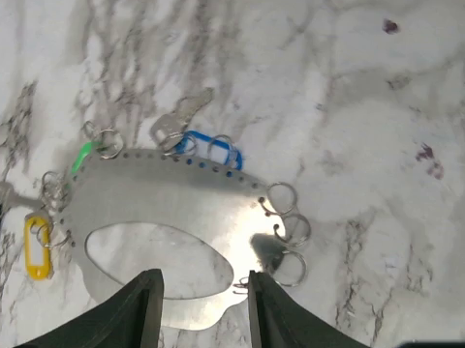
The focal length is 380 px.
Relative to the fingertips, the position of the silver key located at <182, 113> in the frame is higher.
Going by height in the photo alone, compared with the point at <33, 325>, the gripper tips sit higher.
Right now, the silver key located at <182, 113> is 0.152 meters from the gripper tips.
